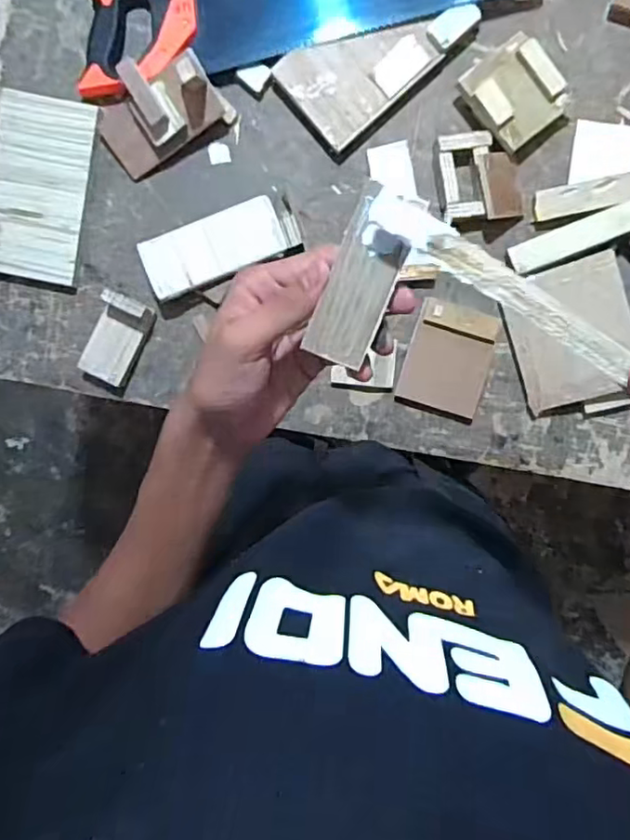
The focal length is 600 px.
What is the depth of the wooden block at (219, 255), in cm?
70.4
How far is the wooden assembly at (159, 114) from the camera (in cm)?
67.9
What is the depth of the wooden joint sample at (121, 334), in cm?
72.0
